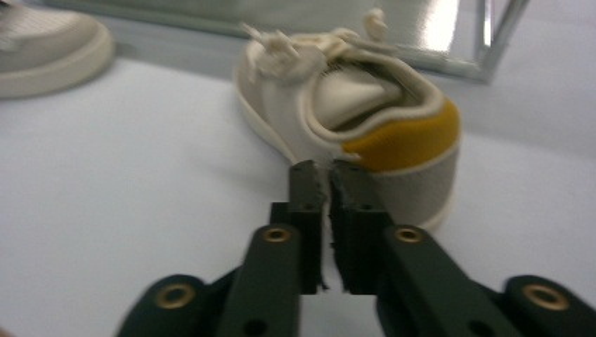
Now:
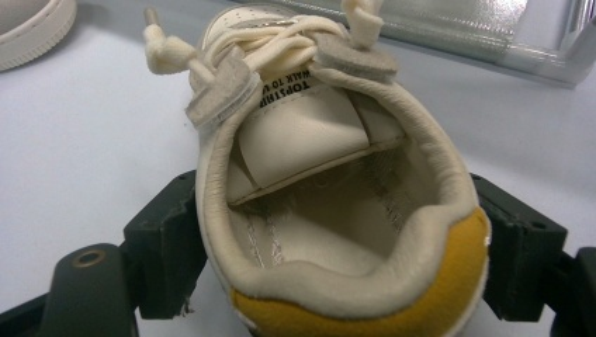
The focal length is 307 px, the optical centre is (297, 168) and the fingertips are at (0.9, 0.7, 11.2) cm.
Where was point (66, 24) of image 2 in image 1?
[106, 55]
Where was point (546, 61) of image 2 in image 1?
[470, 68]
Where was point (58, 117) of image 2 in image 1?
[114, 122]
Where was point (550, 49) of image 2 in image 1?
[471, 60]
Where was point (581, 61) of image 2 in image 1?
[490, 66]
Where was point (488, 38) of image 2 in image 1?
[433, 56]
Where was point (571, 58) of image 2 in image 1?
[484, 65]
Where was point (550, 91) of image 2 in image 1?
[475, 87]
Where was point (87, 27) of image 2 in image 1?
[120, 59]
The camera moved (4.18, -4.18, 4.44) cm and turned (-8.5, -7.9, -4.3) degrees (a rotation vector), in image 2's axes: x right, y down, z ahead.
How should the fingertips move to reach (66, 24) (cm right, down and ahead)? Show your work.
In image 1: (106, 55)
Lens distortion: small
Corrected for the turn = (106, 55) rotated by (8.5, 7.9, 4.3) degrees = (160, -2)
Disparity in x = 160 - 66 = 94 px
Pixels from centre = 160 - 297 = -137 px
Depth = (focal length · move right - pixels from centre · move ahead) / disparity = (307 · 4.18 - (-137) · 4.44) / 94 = (1283.26 - (-608.28)) / 94 = 1891.54 / 94 = 20.1 cm
Right of the camera ≈ -15.3 cm
Down from the camera ≈ -9.5 cm
Offset = (right, down, depth) - fingertips = (-15.3, -9.5, 20.1) - (0.9, 0.7, 11.2) = (-16.2, -10.2, 8.9) cm
Would closing now pinch that exact spot? no
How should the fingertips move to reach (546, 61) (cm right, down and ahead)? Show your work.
In image 1: (470, 68)
Lens distortion: small
Corrected for the turn = (470, 68) rotated by (8.5, 7.9, 4.3) degrees = (555, 19)
Disparity in y = 19 - 61 = -42 px
Pixels from centre = 19 - 168 = -149 px
Depth = (focal length · move down - pixels from centre · move ahead) / disparity = (307 · (-4.18) - (-149) · 4.44) / (-42) = (-1283.26 - (-661.56)) / (-42) = -621.7 / (-42) = 14.8 cm
Right of the camera ≈ 12.2 cm
Down from the camera ≈ -5.2 cm
Offset = (right, down, depth) - fingertips = (12.2, -5.2, 14.8) - (0.9, 0.7, 11.2) = (11.3, -5.9, 3.6) cm
Would closing now pinch that exact spot? no
